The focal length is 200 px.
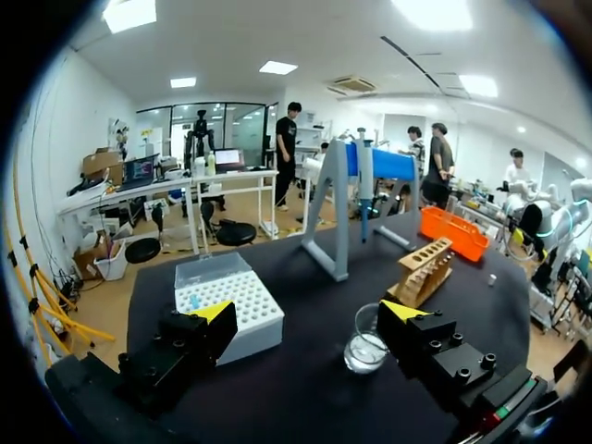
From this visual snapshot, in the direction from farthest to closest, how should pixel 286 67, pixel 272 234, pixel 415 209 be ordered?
pixel 286 67
pixel 272 234
pixel 415 209

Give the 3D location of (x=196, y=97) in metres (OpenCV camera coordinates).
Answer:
(-2.998, -3.686, 3.842)

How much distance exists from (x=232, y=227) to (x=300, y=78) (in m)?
3.818

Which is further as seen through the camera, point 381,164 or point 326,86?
point 326,86

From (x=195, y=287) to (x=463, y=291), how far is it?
568mm

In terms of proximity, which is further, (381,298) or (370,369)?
(381,298)

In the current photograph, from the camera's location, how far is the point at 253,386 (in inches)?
7.13

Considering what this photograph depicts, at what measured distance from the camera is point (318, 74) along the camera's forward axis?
304.2cm

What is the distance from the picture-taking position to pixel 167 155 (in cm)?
413.7

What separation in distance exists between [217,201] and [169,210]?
0.884 meters

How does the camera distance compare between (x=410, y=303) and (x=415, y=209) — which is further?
(x=415, y=209)

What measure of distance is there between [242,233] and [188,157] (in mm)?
2033

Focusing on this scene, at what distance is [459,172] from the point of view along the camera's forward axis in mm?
3799

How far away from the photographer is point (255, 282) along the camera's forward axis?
27.3 cm

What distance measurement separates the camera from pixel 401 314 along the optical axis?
7.8 cm

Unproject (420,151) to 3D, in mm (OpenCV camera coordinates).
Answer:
(1638, -1147, 2292)

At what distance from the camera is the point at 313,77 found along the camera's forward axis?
3240 millimetres

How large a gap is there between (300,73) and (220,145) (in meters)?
3.084

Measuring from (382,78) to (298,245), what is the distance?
3.966 m

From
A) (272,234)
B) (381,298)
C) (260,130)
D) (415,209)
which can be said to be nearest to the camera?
(381,298)

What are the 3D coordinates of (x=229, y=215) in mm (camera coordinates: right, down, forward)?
(-1114, -241, 2740)

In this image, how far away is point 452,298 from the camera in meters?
0.338

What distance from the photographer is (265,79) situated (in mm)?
3387
